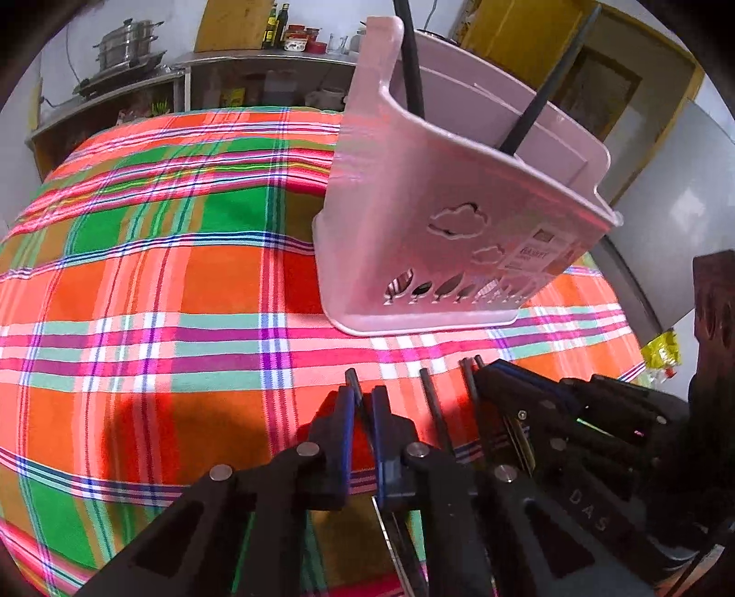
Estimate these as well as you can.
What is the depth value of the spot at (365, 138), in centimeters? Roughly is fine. Roughly 9 centimetres.
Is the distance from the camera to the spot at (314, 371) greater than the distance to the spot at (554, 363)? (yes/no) No.
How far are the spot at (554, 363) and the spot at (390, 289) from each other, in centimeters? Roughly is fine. Roughly 15 centimetres in a straight line.
